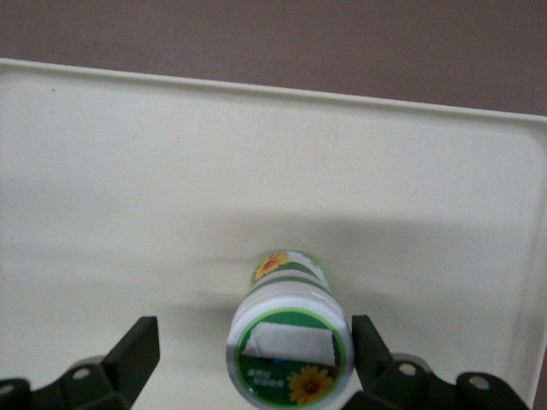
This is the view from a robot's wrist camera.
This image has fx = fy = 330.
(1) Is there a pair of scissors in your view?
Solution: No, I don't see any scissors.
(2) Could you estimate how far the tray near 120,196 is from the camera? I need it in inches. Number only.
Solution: 8.3
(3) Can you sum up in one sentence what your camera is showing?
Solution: A white container with a green, flower-decorated label lies in a pale tray, near two black gripper fingers.
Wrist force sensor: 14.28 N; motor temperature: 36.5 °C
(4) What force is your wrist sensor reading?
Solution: 14.28 N
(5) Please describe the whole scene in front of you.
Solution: I'm looking into a shallow, off-white tray resting on a brownish surface. A white container with green labels and orange-yellow flowers is near the bottom of the view, between my two black gripper fingers. The rest of the tray that I can see is empty, with soft shadows across it.
